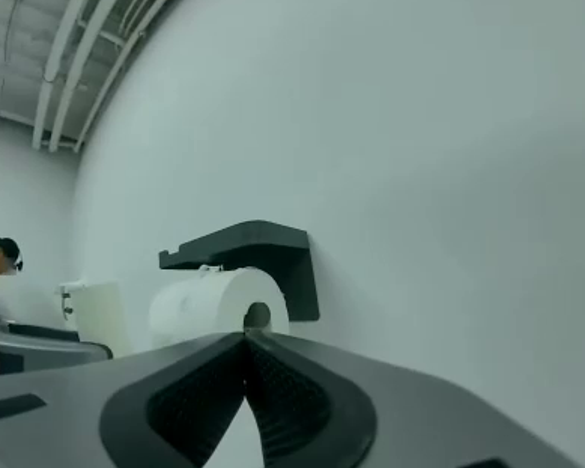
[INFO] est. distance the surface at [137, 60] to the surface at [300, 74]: 1473 mm
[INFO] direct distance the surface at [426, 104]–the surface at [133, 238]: 684 mm
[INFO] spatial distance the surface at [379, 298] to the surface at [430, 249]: 64 mm
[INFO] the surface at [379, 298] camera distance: 212 mm
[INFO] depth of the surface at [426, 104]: 201 mm
